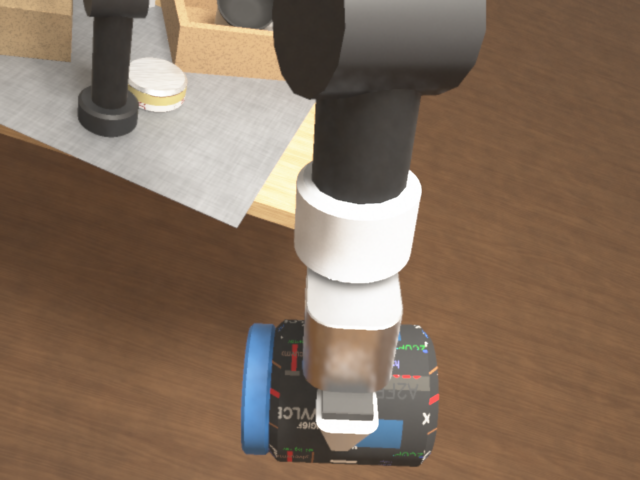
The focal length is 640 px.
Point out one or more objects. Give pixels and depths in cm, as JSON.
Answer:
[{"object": "can", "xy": [157, 84], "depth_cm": 85.8}]

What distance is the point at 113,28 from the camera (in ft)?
2.36

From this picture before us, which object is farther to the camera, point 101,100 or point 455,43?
point 101,100

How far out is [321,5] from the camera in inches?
8.67

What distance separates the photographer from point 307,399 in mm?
337

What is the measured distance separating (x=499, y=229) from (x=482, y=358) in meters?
0.52

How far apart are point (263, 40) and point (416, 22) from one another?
0.77 meters

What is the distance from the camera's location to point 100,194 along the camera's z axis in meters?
1.62

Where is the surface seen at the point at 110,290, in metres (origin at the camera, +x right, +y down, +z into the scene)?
(-0.469, 0.113, 1.439)

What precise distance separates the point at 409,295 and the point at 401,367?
1.36 m

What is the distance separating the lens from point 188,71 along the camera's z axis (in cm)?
95.5

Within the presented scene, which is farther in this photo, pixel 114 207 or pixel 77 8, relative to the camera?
pixel 114 207

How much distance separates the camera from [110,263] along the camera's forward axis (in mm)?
1488

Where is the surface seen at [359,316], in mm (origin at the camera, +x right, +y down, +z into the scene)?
(17, 33, 276)

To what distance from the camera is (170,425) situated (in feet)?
4.16

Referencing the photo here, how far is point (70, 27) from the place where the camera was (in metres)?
0.86

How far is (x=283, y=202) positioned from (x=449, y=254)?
109.8cm

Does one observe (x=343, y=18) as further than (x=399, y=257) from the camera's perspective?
No
